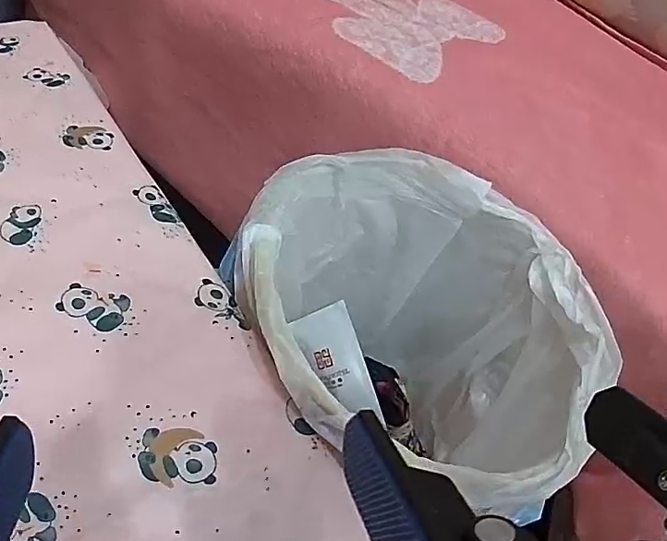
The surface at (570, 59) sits 66.9 centimeters from the camera.
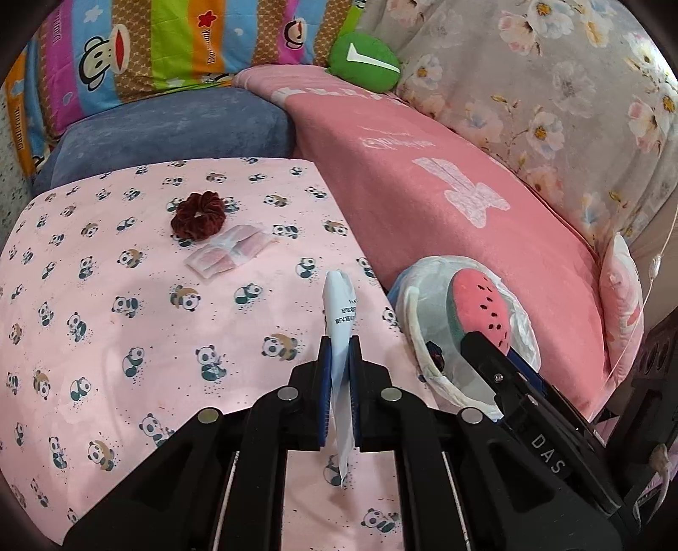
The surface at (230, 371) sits 21.8 centimeters from the camera.
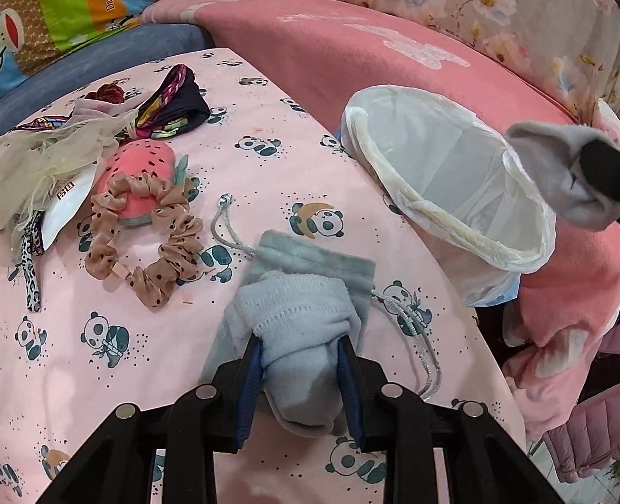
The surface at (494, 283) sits 23.1 centimeters from the camera.
